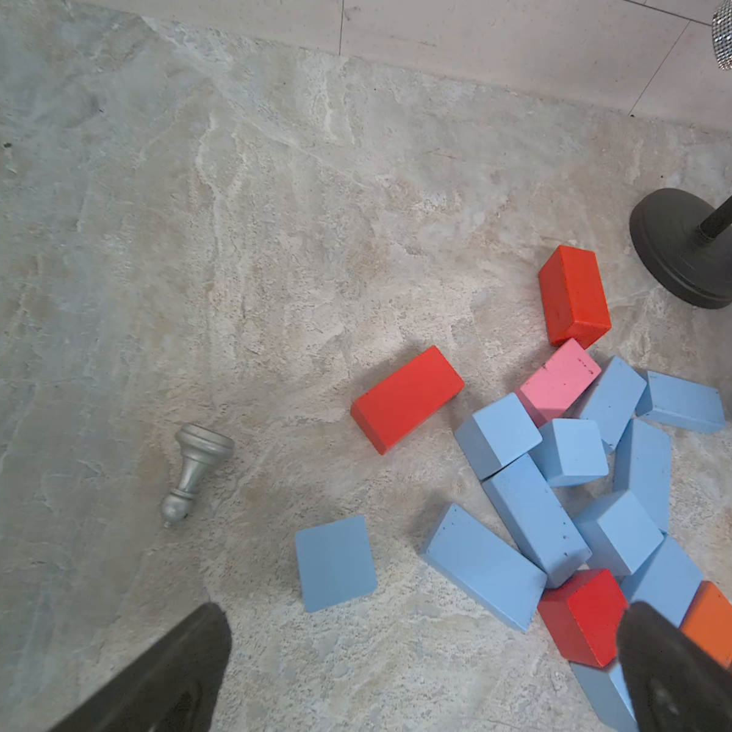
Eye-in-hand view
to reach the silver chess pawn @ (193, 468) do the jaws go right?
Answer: no
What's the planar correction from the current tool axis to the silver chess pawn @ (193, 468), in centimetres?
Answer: It's 10.1cm to the left and 2.3cm down in the gripper's frame.
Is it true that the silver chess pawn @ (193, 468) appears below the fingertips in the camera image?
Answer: No.
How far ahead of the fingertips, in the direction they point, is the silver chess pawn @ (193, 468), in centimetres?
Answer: Looks like 8.1cm.
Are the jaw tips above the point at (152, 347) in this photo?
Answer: No.
